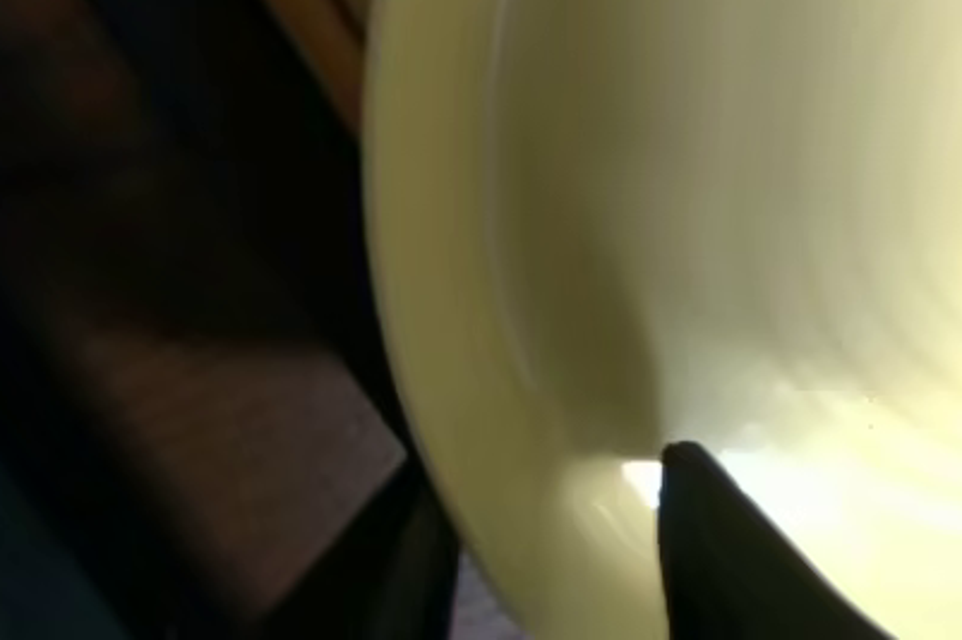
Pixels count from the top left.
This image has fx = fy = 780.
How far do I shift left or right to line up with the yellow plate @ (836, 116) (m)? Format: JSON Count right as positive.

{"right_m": 0.04}

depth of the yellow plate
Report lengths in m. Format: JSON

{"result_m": 0.10}

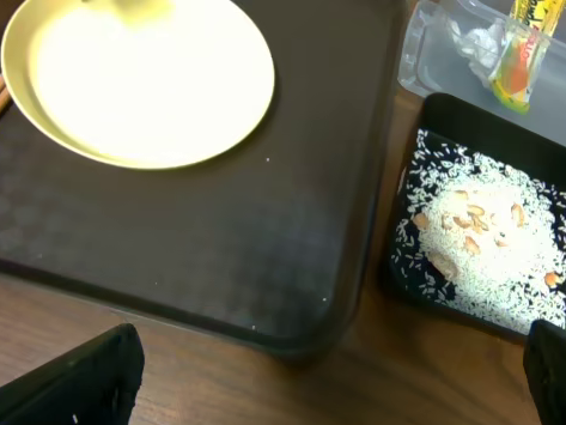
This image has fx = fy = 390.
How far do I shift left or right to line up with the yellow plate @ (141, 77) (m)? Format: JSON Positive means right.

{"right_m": -0.15}

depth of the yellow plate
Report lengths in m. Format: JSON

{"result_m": 0.31}

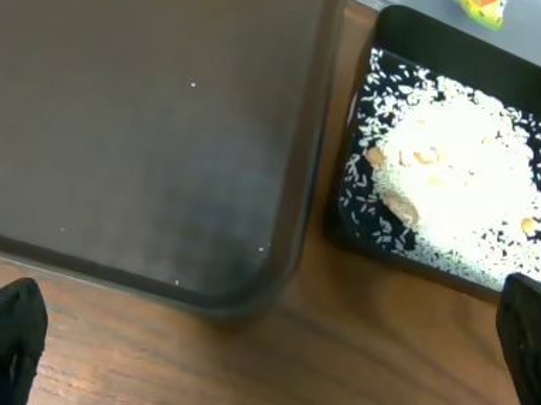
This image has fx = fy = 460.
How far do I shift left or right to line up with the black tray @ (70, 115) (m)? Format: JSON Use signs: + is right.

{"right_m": -0.12}

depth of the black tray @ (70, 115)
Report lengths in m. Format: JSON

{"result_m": 0.28}

